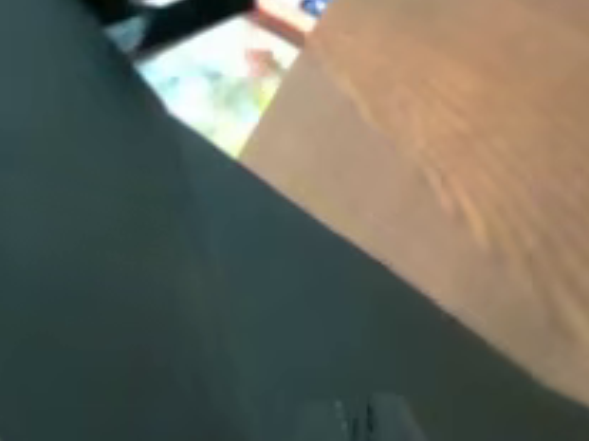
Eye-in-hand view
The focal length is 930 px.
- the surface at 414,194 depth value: 671 millimetres
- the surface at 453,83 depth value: 681 millimetres
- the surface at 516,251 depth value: 537 millimetres
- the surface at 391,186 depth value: 702 millimetres
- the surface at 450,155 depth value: 643 millimetres
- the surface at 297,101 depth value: 963 millimetres
